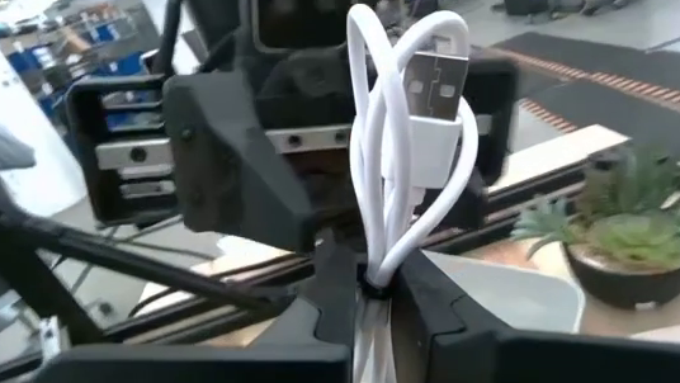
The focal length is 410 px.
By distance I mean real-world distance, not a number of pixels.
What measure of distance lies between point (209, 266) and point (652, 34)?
4.25 metres

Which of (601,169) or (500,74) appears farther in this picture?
(601,169)

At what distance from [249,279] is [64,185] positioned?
3.81m

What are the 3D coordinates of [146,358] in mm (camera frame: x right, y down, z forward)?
(-16, 14, 33)

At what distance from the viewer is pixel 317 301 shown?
0.07 m

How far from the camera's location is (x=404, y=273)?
0.09 m

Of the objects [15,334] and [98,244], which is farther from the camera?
[15,334]

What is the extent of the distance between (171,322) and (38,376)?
23.23 inches

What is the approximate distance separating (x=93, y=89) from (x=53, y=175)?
413.9 centimetres

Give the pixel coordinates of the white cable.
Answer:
(409, 154)

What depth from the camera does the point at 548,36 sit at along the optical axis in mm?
4476

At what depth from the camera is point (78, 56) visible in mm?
4184

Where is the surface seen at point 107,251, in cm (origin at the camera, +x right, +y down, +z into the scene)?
(-27.1, 7.0, 46.3)

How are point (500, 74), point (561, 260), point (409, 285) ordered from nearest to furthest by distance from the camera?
point (409, 285) → point (500, 74) → point (561, 260)

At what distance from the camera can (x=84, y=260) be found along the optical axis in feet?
1.48

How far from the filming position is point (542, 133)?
2716 mm

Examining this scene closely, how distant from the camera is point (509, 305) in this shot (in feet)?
1.17

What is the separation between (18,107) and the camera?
331.5 centimetres
